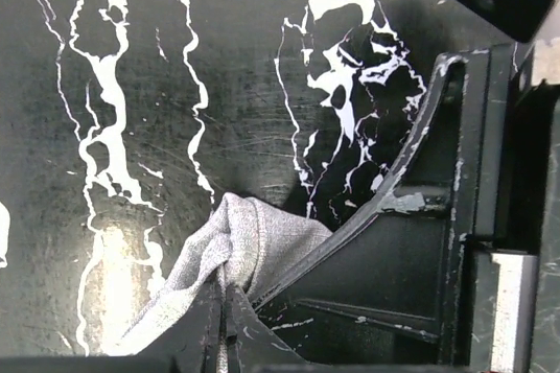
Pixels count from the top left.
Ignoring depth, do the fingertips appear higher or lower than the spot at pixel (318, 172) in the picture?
lower
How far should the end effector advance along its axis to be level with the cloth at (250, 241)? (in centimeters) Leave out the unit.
2.2
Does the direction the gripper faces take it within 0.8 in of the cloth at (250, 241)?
yes
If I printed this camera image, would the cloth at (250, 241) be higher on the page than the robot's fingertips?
yes
